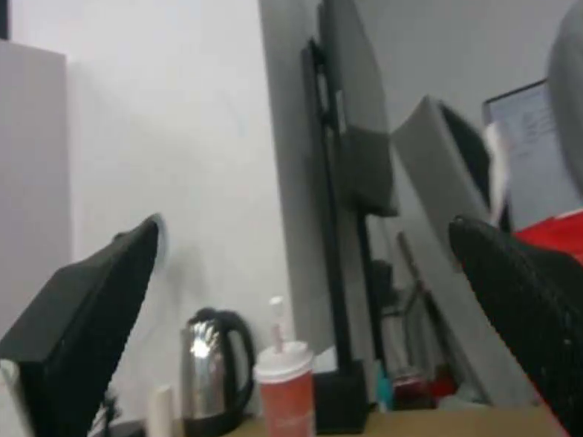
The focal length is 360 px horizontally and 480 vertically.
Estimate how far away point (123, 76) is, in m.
1.309
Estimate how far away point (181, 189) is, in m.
1.159
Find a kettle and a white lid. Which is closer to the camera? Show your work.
Kettle: at (214, 403), depth: about 90.7 cm
White lid: at (276, 366), depth: about 49.4 cm
Depths: 49.4 < 90.7
Closer to the camera: white lid
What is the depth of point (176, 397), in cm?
111.2
